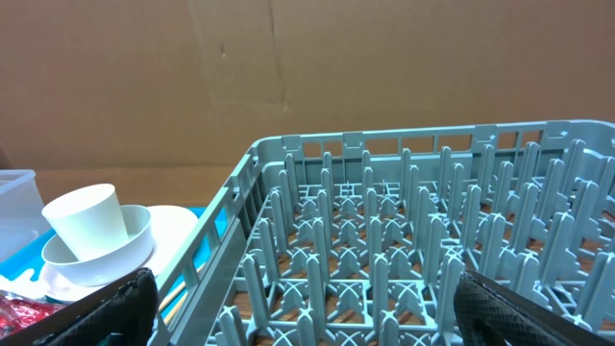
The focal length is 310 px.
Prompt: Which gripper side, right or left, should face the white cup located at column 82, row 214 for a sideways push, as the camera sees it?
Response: left

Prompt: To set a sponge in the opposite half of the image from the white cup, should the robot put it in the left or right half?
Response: right

